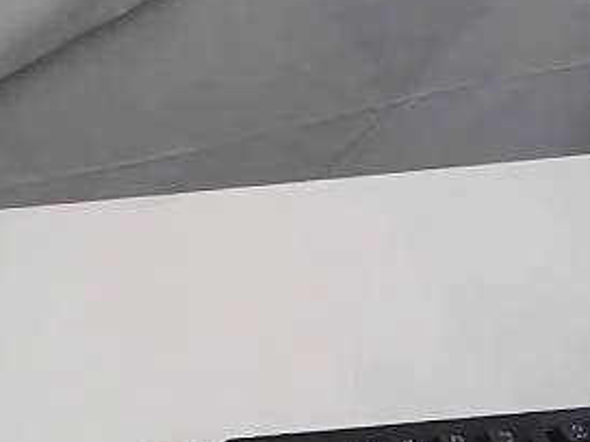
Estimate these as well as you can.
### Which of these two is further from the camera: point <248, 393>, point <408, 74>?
Point <408, 74>

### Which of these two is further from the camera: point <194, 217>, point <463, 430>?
Point <194, 217>

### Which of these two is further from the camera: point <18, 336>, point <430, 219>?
Point <430, 219>

